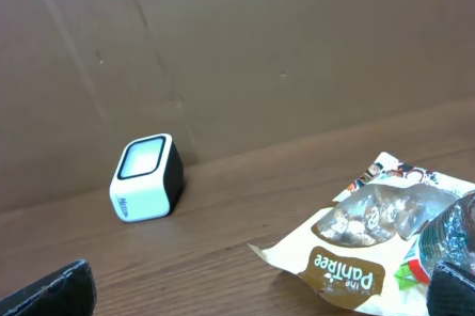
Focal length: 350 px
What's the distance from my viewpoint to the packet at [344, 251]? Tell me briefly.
Around 30 centimetres.

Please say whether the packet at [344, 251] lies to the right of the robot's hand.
Yes

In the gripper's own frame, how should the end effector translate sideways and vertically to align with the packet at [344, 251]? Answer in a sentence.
The gripper should go 7 centimetres to the right and 13 centimetres down.

